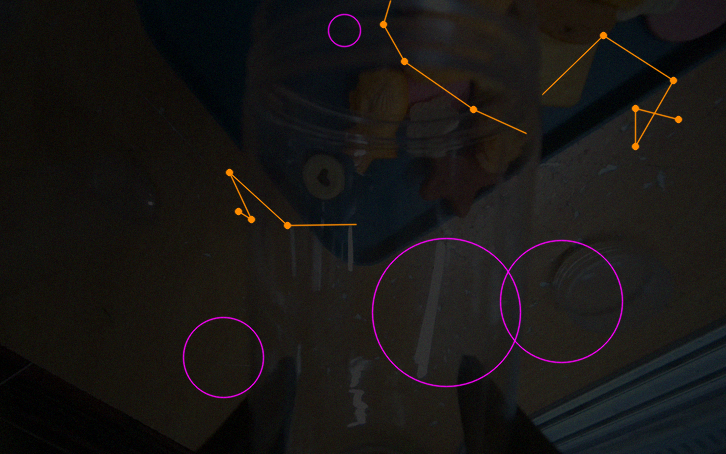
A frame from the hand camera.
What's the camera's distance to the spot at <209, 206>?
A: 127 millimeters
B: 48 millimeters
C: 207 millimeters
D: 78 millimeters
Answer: C
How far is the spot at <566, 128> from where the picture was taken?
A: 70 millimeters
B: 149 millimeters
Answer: B
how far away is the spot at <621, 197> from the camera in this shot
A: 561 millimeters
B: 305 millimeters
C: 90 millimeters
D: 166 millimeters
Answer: D
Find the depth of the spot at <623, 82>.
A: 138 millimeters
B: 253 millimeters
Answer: A
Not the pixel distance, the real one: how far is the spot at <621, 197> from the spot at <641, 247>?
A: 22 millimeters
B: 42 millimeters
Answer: B
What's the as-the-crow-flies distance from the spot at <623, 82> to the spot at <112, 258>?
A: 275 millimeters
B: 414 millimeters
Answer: B
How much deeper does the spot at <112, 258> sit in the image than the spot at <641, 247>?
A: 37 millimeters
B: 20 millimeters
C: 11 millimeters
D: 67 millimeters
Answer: D
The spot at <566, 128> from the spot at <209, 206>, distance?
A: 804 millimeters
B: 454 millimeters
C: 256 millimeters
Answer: C
